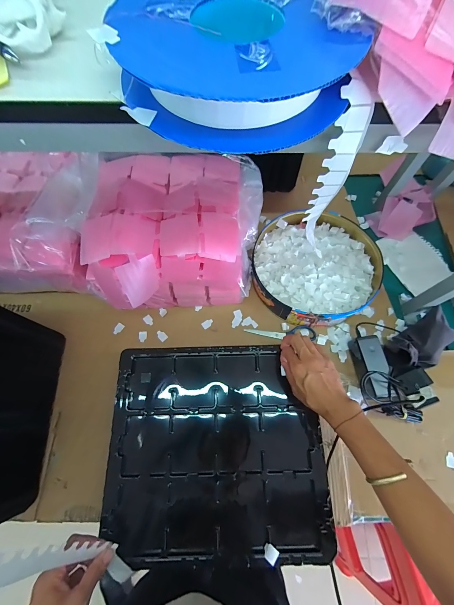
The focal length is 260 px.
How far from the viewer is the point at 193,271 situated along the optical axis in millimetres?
514

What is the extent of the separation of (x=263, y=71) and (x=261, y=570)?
72.7cm

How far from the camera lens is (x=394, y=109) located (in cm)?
20.9

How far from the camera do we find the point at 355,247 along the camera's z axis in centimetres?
66.5

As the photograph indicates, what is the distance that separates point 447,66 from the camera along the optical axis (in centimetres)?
20.3

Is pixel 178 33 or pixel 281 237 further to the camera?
pixel 281 237

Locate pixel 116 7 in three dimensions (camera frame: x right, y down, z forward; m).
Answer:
(-0.089, -0.236, 0.207)

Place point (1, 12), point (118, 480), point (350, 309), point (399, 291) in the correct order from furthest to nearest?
point (399, 291), point (350, 309), point (118, 480), point (1, 12)

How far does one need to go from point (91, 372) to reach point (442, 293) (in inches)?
31.09

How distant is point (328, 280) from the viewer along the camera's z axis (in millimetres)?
613

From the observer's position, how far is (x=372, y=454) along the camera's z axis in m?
0.338

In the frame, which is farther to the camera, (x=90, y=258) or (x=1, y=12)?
(x=90, y=258)

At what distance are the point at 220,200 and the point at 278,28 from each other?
0.313 meters

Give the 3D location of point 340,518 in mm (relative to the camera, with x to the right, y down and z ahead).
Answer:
(216, 410, 491)

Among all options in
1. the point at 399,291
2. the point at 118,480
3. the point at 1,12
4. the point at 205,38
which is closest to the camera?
the point at 205,38

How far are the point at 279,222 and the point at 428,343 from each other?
0.433 m

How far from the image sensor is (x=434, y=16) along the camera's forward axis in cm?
18.9

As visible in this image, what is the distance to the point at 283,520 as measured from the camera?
62.4 centimetres

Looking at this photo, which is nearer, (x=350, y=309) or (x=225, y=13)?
(x=225, y=13)

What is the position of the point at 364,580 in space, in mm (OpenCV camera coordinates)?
(458, 928, 862)

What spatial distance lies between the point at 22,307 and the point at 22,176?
30.9cm

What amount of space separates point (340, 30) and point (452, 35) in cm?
8.2

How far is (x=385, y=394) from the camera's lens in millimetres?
525
